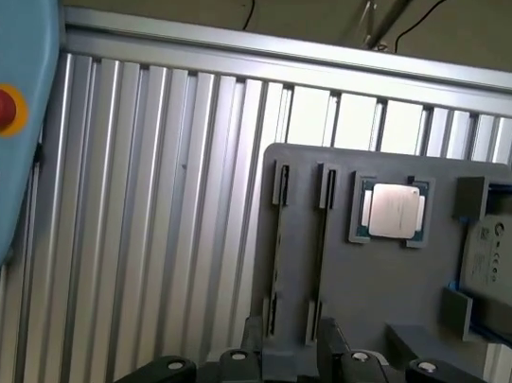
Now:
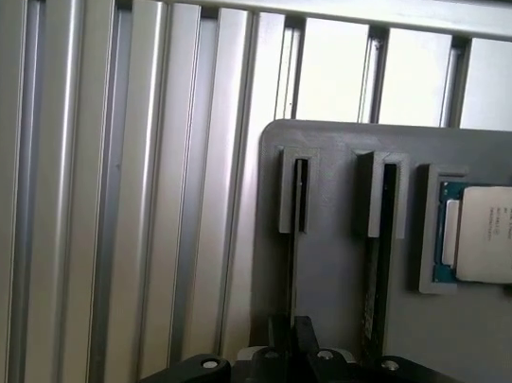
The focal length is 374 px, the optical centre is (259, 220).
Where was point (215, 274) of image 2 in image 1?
[237, 228]
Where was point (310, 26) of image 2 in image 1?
[297, 91]
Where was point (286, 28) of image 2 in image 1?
[283, 91]
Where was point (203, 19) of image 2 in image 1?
[236, 85]
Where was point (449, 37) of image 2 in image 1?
[375, 99]
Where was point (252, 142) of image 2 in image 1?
[261, 155]
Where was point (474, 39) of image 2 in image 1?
[389, 100]
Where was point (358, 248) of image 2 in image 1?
[315, 214]
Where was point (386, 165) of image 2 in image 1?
[330, 171]
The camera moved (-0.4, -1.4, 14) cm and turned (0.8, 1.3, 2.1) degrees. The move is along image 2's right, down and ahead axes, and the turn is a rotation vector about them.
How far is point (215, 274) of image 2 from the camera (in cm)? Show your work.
Match in image 1: (237, 228)
Lens distortion: small
Corrected for the turn = (237, 228) rotated by (-0.8, -1.3, -2.1) degrees = (229, 234)
Shift in y = 234 - 274 = -40 px
Pixels from centre = 234 - 220 = 14 px
Depth = (focal length · move down - pixels from centre · move ahead) / shift = (374 · (-1.4) - 14 · 14) / (-40) = (-523.6 - 196) / (-40) = -719.6 / (-40) = 18.0 cm
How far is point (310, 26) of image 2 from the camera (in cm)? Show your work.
Match in image 1: (297, 91)
Lens distortion: small
Corrected for the turn = (297, 91) rotated by (-0.8, -1.3, -2.1) degrees = (284, 96)
Shift in y = 96 - 26 = 70 px
Pixels from centre = 96 - 220 = -124 px
Depth = (focal length · move down - pixels from centre · move ahead) / shift = (374 · (-1.4) - (-124) · 14) / 70 = (-523.6 - (-1736)) / 70 = 1212.4 / 70 = 17.3 cm
